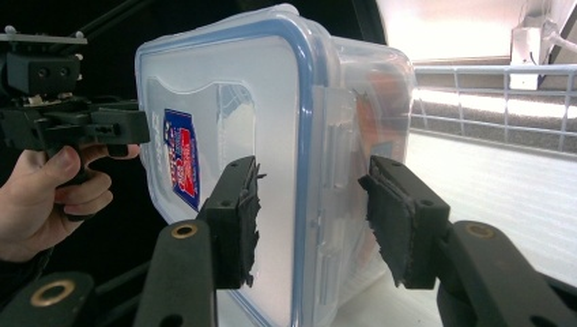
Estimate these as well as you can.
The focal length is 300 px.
Of the spot at column 124, row 75 and the spot at column 21, row 132, the one with the larger depth is the spot at column 124, row 75.
Of the spot at column 447, row 256 and the spot at column 154, row 72, the one with the larger depth is the spot at column 154, row 72.
Of the spot at column 71, row 169 and the spot at column 144, row 213, the one with the larger depth is the spot at column 144, row 213.
In the real scene, the spot at column 21, row 132 and the spot at column 144, row 213 are separated by 108.3 cm, point to point.
In camera coordinates, the spot at column 100, row 259 has a depth of 116.5 cm.
Between the spot at column 71, row 169 and the spot at column 447, row 256, the distance is 25.0 cm.
